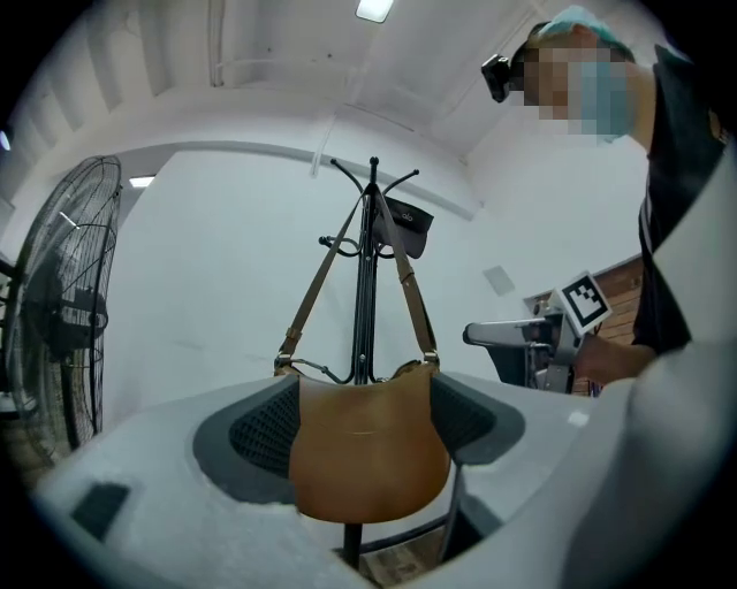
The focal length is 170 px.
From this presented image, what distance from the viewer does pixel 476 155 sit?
1.422 m

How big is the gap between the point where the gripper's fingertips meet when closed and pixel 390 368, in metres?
0.652

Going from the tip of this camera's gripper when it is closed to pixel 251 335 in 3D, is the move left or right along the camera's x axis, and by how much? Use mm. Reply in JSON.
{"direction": "left", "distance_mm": 434}

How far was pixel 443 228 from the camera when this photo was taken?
1106 mm

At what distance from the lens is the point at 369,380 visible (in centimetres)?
38.2

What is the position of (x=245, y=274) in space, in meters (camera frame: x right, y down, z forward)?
(-0.488, -0.071, 0.605)

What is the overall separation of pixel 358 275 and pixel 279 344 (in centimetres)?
40.1

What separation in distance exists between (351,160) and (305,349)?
1102mm

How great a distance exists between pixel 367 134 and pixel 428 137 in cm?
81.2

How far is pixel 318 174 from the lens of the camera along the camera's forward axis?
881 millimetres

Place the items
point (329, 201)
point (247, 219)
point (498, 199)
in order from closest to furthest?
point (247, 219) → point (329, 201) → point (498, 199)

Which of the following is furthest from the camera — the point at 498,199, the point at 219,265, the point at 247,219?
the point at 498,199

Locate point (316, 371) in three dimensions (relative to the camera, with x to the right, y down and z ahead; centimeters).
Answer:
(-19.3, 28.9, 59.0)

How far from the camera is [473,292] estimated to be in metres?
1.021

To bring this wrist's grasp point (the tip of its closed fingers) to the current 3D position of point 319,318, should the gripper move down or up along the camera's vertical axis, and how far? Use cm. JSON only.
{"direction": "down", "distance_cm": 4.8}

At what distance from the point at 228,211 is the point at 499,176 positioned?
6.693 ft

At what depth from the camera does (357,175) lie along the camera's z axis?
3.253 ft

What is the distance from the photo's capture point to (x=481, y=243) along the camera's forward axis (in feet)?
4.044

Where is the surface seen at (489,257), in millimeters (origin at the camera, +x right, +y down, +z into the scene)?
(959, -280, 1202)

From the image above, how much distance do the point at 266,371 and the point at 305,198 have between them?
81.1 cm

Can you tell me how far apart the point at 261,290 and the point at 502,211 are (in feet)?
5.790

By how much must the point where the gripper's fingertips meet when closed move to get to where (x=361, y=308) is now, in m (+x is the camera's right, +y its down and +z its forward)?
(-0.027, -0.013, 0.313)

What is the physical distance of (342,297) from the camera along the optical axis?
2.363 ft

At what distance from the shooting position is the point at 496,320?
1036mm

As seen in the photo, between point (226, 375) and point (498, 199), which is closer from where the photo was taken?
point (226, 375)

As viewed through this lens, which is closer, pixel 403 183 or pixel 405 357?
pixel 405 357

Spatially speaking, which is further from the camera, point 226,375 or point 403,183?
point 403,183
